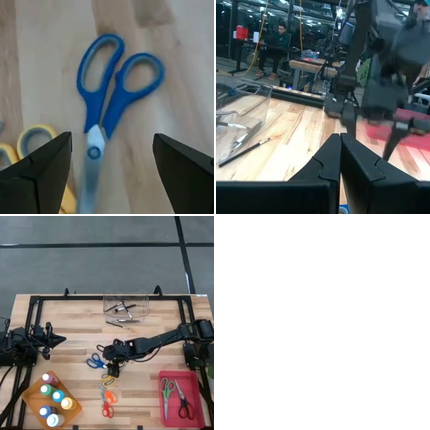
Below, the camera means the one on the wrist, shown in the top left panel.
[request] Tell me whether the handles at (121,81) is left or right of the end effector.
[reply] right
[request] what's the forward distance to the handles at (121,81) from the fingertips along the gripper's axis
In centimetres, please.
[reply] 8.7
